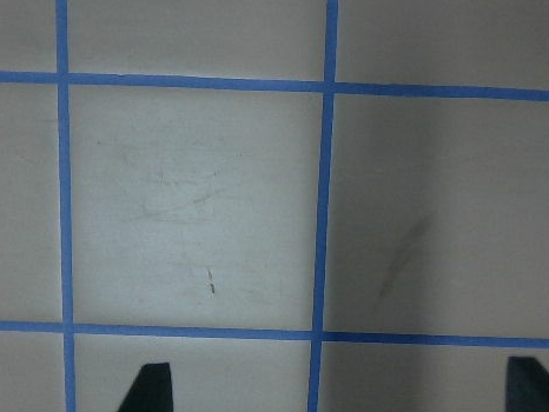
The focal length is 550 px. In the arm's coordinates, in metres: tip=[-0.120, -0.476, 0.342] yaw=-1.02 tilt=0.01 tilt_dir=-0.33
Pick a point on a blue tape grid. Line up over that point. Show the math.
Blue tape grid: at (325, 188)
Going straight down, the gripper lands at: (305, 198)
Error right in the picture ~ 0.019 m
Error up in the picture ~ 0.010 m
Picture right, in the arm's axes = (cos(yaw), sin(yaw)) = (cos(-1.02), sin(-1.02)) = (0.523, -0.852)
Picture up, in the arm's axes = (-sin(yaw), cos(yaw)) = (0.852, 0.523)
Move = error right * picture right + error up * picture up = 0.019 * (0.523, -0.852) + 0.010 * (0.852, 0.523) = (0.018, -0.011) m
New position = tip + move = (-0.120, -0.476) + (0.018, -0.011) = (-0.102, -0.487) m
Length of the move = sqrt(0.018**2 + (-0.011)**2) = 0.021 m
Lined up before moving (within 0.02 m)? 0.021 >= 0.02, so no
